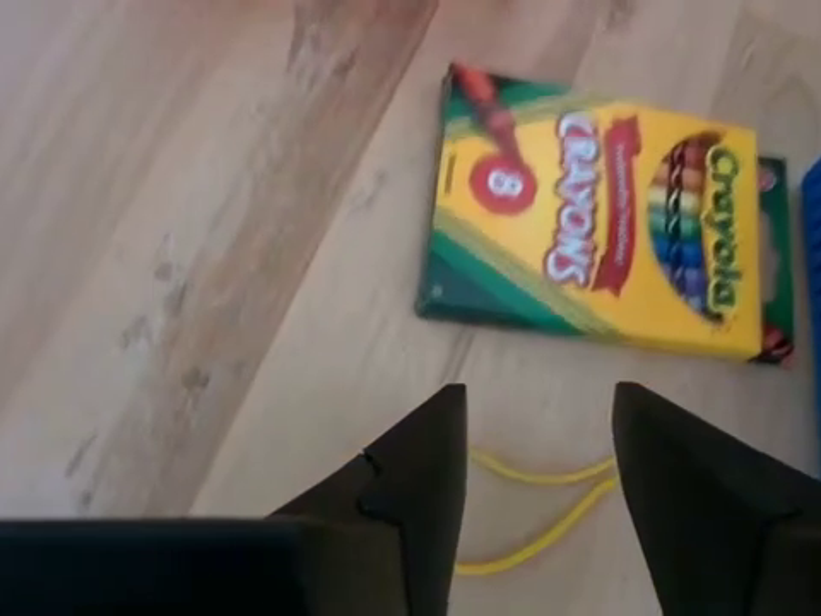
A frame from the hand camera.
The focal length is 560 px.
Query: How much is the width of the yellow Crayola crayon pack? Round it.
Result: Around 0.09 metres, I'd say.
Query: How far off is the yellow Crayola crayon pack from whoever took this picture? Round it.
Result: Its depth is about 0.15 metres.
